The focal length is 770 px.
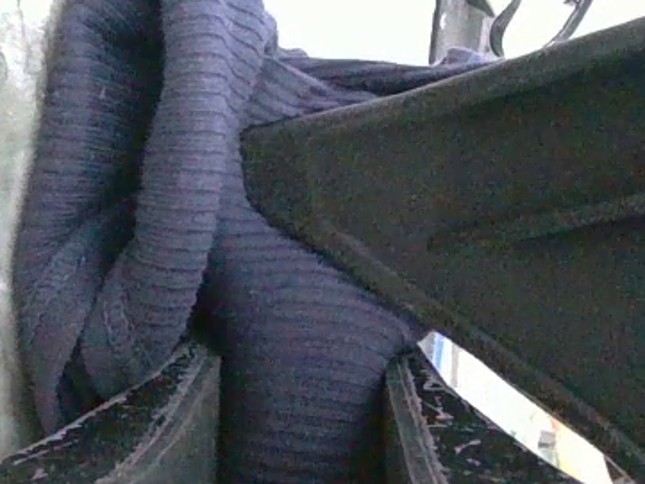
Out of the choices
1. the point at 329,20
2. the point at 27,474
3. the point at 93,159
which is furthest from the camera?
the point at 329,20

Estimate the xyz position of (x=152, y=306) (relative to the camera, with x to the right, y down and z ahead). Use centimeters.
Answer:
(-2.3, 0.9, 10.7)

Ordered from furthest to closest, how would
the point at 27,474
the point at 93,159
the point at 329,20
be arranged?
1. the point at 329,20
2. the point at 93,159
3. the point at 27,474

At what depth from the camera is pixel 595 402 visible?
10.9 cm

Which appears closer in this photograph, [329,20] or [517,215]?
[517,215]

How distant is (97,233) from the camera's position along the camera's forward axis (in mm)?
106

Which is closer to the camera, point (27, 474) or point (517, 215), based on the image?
point (27, 474)

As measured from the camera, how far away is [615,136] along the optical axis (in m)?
0.11

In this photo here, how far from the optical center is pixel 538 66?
107 millimetres

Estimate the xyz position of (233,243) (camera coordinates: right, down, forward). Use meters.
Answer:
(-0.014, 0.000, 0.120)

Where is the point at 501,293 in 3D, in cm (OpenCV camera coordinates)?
(2.6, 0.8, 11.3)

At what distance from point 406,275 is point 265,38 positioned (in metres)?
0.05

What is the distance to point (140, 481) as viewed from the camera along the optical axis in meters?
0.07

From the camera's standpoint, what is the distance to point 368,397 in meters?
0.12

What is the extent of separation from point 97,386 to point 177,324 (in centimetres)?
1.4

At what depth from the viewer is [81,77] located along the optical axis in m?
0.10

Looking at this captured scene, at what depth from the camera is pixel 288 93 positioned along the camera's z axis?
0.418 feet

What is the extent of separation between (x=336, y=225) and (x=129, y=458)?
0.05 meters

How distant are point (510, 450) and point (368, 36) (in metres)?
0.16

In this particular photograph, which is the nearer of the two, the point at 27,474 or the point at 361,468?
the point at 27,474

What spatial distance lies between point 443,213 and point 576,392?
1.27 inches

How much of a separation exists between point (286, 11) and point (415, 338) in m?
0.08

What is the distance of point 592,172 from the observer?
0.356 feet
